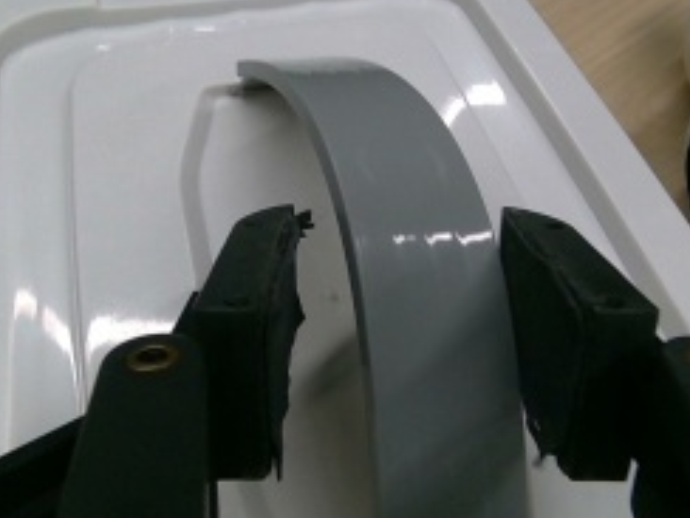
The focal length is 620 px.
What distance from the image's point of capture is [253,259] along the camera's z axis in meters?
0.10

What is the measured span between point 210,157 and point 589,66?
236 millimetres

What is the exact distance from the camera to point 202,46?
0.34m

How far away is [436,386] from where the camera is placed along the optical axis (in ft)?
0.34

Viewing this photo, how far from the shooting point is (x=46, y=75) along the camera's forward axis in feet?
1.06

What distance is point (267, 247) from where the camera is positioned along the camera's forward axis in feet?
0.36

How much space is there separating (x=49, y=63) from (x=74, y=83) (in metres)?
0.02

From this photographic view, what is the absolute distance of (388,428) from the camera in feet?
0.31

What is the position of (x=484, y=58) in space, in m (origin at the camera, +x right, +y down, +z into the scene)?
(0.082, -0.117, 0.353)

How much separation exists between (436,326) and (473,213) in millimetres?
32

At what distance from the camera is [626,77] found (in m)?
0.37

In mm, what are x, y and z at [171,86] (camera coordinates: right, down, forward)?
(-94, -93, 327)

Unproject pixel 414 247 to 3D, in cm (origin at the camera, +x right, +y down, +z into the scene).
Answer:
(1.3, -0.2, 11.8)

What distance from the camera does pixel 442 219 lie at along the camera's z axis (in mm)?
126

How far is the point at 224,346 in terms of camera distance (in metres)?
0.08

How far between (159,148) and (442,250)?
0.22 m
